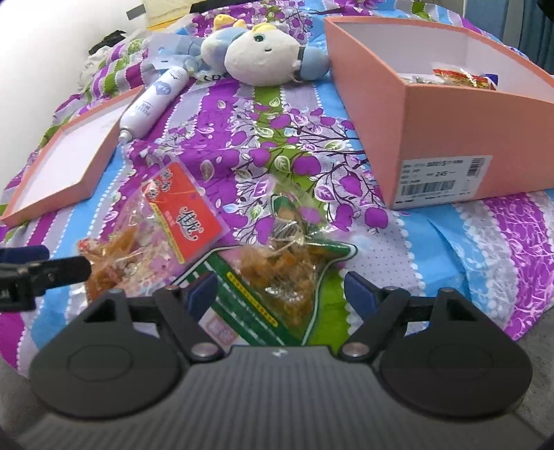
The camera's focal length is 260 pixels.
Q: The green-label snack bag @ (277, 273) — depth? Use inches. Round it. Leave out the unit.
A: 7
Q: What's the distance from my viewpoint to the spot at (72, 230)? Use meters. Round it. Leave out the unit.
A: 0.26
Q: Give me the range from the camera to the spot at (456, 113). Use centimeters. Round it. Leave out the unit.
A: 13
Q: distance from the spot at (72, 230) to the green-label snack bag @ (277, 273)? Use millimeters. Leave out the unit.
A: 295
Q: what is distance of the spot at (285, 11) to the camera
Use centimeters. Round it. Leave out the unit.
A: 52
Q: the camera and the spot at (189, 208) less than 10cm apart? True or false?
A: false
